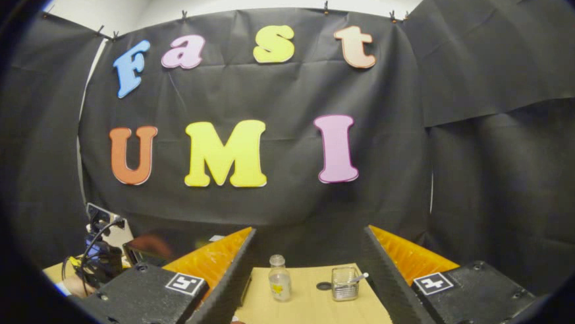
Question: What's the 3D distance the point at (296, 69) to the point at (245, 107), in millimeters?
Answer: 284 millimetres

Question: Say whether the point at (211, 50) is located less than 380 millimetres from the camera that shot this. True or false?
Answer: false

Question: From the point at (352, 35), how far is the point at (389, 167), in millimeters?
Answer: 733 millimetres

Question: Give me the direct distance from the point at (251, 105) to the point at (251, 35). I need it in millimeters.
Answer: 407 millimetres

Question: From the camera's point of view, is the point at (352, 35) more than 640 millimetres away? True or false?
Answer: true

Question: please estimate depth for the point at (389, 167)
I need it in millimeters.
Answer: 801 millimetres

